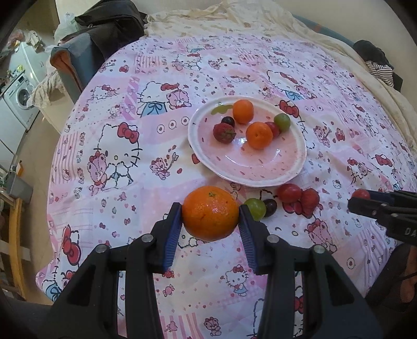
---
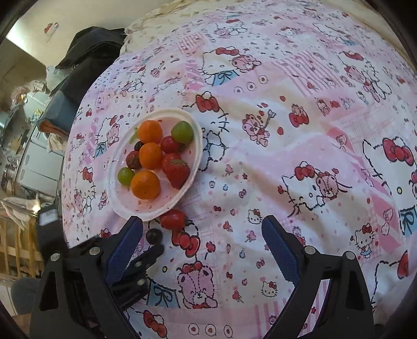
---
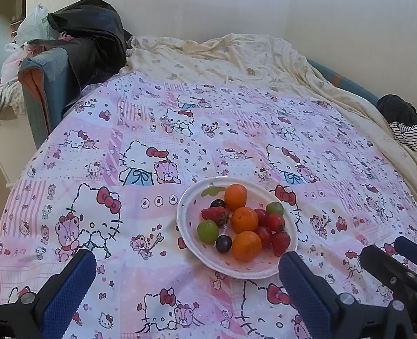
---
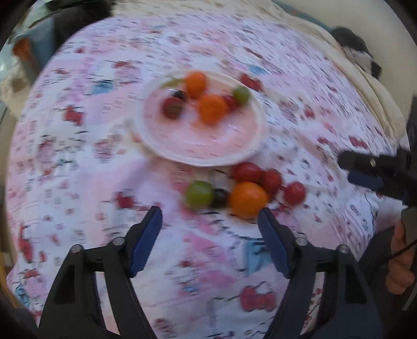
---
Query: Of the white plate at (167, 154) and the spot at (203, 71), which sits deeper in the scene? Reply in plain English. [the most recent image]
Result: The spot at (203, 71), I'd say.
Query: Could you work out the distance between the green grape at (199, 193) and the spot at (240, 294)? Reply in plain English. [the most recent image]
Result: Roughly 4.6 inches in a straight line.
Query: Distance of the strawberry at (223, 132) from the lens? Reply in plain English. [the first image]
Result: Its depth is about 9.7 inches.
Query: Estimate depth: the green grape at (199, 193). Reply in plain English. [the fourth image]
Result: I'd estimate 6.5 inches.
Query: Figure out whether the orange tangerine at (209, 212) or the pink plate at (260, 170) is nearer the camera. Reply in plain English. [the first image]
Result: The orange tangerine is closest.
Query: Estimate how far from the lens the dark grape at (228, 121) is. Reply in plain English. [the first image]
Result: The camera is 10.6 inches from the dark grape at (228, 121).
